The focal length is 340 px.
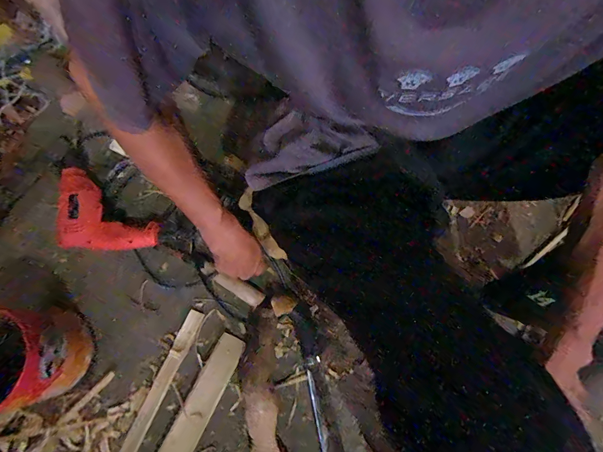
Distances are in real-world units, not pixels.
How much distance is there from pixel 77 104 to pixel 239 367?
602mm

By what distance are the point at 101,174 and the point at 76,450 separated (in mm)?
473

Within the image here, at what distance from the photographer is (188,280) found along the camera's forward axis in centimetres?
61.9

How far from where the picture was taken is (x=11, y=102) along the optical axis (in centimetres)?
67.2

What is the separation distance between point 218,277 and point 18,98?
55.6cm

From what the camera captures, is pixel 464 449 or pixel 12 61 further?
pixel 12 61

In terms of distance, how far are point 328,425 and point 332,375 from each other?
80 millimetres

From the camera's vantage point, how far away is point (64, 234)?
580 mm

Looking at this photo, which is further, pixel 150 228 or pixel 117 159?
pixel 117 159

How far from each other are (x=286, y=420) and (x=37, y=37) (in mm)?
931

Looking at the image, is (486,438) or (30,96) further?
(30,96)

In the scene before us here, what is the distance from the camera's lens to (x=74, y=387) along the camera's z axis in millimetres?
563

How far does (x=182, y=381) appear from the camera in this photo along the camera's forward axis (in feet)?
1.888

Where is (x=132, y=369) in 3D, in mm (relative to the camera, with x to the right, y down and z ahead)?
(-290, 246, 575)

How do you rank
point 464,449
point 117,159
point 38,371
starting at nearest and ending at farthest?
1. point 38,371
2. point 464,449
3. point 117,159

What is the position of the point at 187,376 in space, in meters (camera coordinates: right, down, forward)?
(-0.196, 0.260, 0.578)

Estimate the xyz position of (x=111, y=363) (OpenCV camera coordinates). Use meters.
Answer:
(-0.326, 0.237, 0.578)

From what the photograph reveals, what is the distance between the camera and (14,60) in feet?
2.325

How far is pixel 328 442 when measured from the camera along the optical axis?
1.851ft

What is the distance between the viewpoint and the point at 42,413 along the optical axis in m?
0.544

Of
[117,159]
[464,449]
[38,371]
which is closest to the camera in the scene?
[38,371]

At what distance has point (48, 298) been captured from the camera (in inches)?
21.46

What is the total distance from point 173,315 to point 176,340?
0.145 feet
